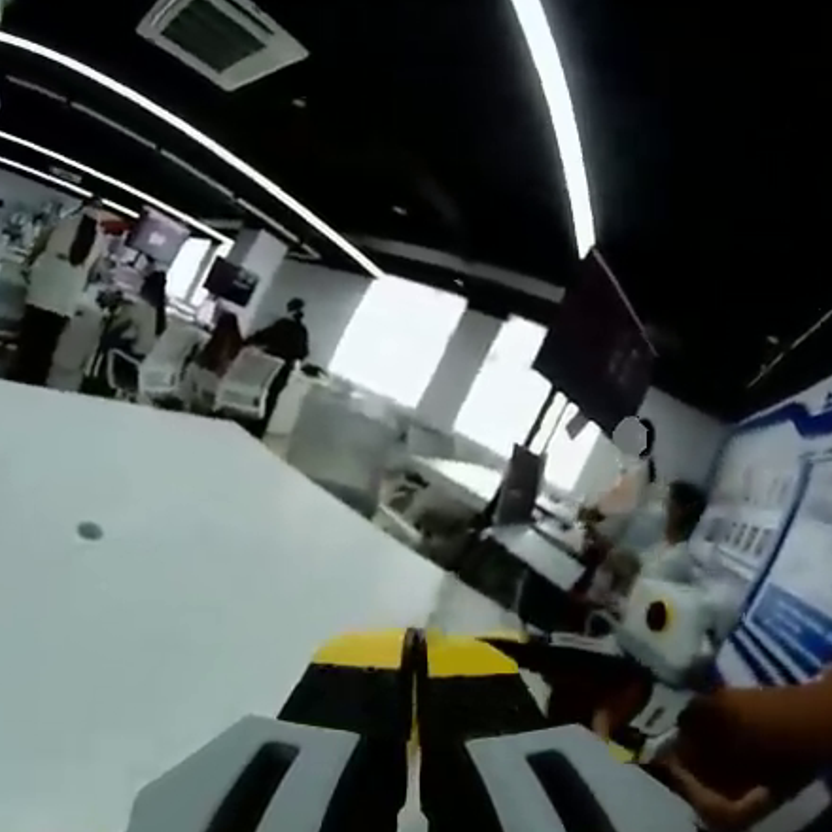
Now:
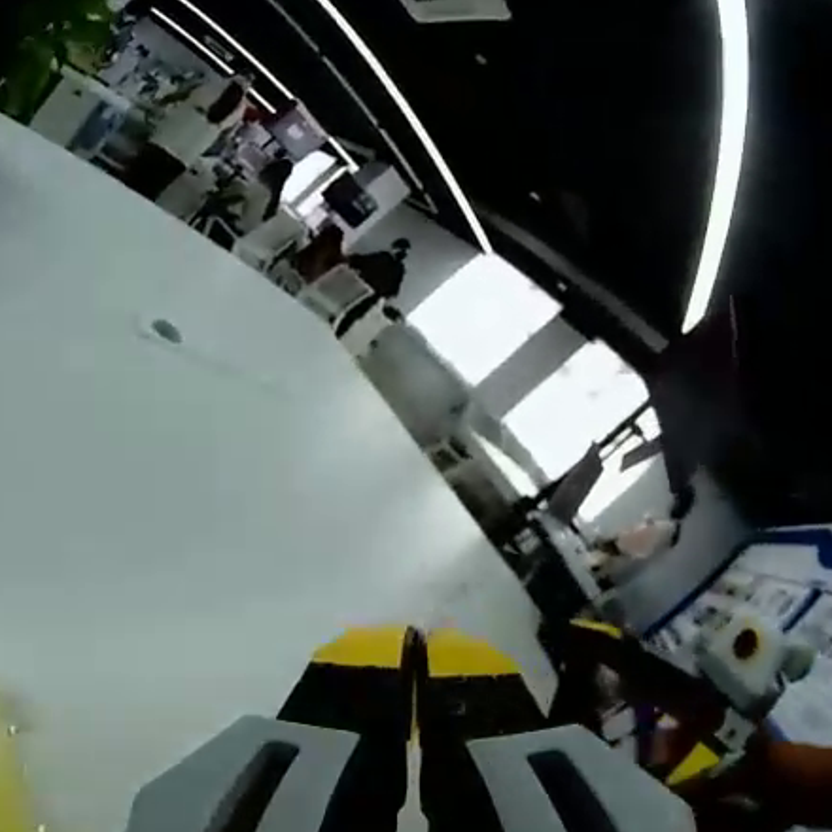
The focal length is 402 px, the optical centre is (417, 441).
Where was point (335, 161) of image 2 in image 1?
[210, 242]
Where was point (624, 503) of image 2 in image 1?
[596, 461]
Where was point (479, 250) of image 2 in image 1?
[371, 277]
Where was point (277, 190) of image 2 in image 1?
[160, 301]
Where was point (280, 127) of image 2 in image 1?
[142, 239]
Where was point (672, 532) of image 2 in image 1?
[647, 471]
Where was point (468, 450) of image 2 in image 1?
[424, 479]
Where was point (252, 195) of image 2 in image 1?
[139, 315]
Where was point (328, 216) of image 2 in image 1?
[217, 305]
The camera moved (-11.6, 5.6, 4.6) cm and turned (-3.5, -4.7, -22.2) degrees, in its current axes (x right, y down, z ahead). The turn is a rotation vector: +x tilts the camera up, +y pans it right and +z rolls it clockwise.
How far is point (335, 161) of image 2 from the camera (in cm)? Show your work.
Match in image 1: (210, 242)
Lens distortion: too large to triangulate
Depth ≈ 523.9 cm
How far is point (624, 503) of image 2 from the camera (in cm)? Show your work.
Match in image 1: (596, 461)
Lens distortion: too large to triangulate
Depth ≈ 394.8 cm
